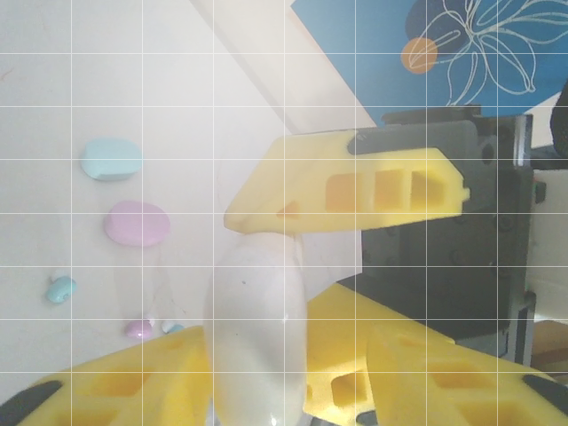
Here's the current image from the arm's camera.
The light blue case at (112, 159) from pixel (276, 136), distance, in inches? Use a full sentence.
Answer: The segment joining the light blue case at (112, 159) and pixel (276, 136) has a length of 14.0 in.
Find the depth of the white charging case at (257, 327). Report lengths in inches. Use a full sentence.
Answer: The white charging case at (257, 327) sits 2.5 in from the camera.
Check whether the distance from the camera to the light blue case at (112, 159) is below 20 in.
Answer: Yes
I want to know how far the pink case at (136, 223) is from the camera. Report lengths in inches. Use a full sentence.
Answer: The z-distance from the camera to the pink case at (136, 223) is 12.9 in.
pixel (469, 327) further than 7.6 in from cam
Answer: No
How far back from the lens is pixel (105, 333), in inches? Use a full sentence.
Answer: Along the camera's viewing axis, pixel (105, 333) is 11.3 in out.
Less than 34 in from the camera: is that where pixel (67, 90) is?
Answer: Yes
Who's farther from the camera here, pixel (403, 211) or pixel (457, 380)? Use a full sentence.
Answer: In this photo, of pixel (403, 211) and pixel (457, 380), the more distant one is pixel (403, 211).
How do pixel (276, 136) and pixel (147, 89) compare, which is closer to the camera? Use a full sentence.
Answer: Between pixel (276, 136) and pixel (147, 89), the one more in the foreground is pixel (147, 89).
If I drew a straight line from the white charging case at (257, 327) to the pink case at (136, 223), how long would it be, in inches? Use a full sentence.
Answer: The pink case at (136, 223) lies at a distance from the white charging case at (257, 327) of about 11.7 in.
